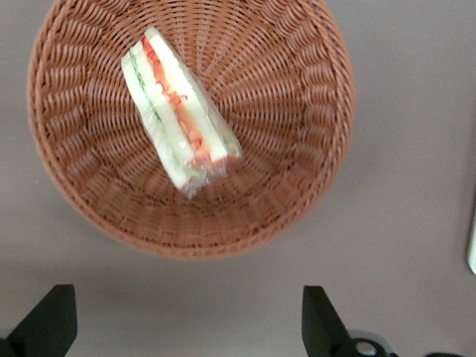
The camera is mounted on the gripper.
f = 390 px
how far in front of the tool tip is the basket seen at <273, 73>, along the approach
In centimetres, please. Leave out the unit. 23.0
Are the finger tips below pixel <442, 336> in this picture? no
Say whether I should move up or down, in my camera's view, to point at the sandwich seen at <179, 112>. up
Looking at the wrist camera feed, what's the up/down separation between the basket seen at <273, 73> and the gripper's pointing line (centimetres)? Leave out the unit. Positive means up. +10.7
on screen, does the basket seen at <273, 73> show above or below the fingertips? above
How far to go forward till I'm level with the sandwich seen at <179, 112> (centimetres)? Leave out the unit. 14.9
